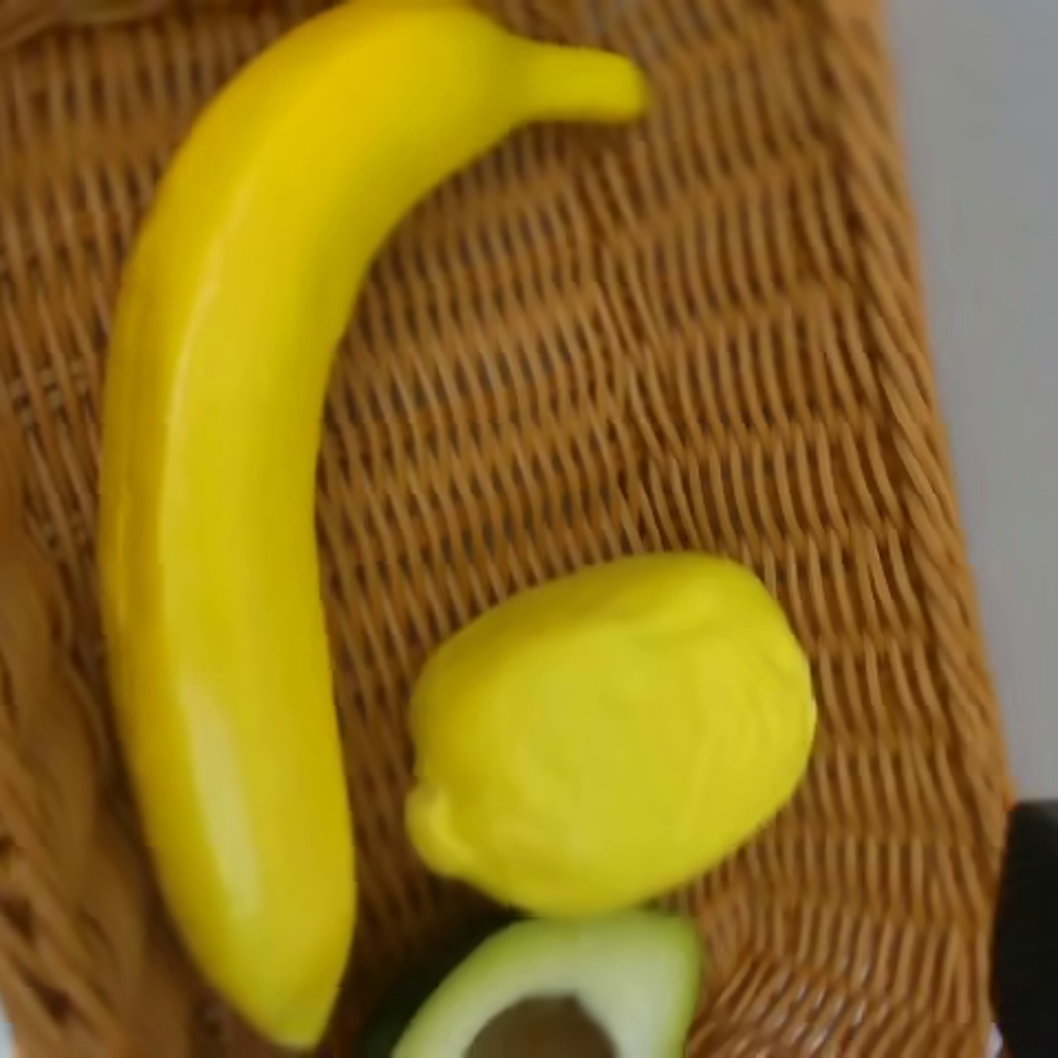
Operator: Setting something down next to the lemon at pixel 611,726 but not between the banana at pixel 285,188 and the lemon at pixel 611,726, which side of the lemon at pixel 611,726 should it go, left or right?
Robot: right
Operator: If you read the photo like a line of Hebrew text, does the banana at pixel 285,188 come before or after the middle?
Robot: after
